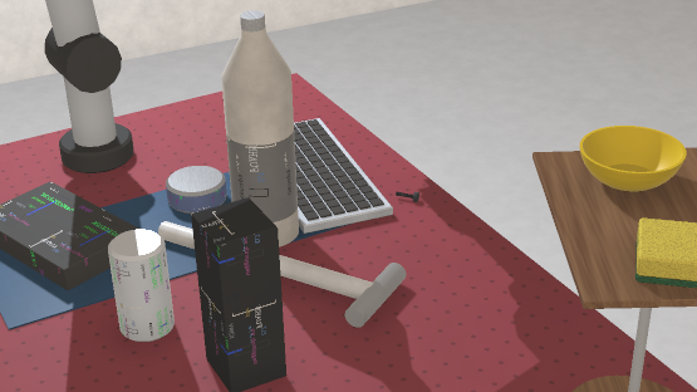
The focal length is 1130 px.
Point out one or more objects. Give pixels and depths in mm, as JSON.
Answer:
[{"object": "box", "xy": [54, 234], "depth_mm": 1479}, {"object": "can", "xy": [196, 189], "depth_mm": 1571}, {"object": "bowl", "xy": [632, 156], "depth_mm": 1160}, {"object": "hammer", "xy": [320, 278], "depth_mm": 1402}]

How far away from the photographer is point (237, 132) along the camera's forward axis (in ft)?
4.662

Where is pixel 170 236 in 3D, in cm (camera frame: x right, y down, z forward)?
(-23.8, 5.4, 150.2)

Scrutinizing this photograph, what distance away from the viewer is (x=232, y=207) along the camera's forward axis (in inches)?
47.60

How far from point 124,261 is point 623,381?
56.7 cm

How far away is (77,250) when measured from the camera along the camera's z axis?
1443mm

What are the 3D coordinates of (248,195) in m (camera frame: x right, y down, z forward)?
(-0.130, -0.001, 1.462)

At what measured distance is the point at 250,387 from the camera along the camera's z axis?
125.4 centimetres

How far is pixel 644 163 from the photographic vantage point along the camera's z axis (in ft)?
3.780

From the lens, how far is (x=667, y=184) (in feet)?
3.705

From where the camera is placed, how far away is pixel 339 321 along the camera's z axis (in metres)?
1.363

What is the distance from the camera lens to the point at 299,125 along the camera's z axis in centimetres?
177.7

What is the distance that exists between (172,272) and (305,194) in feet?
0.778
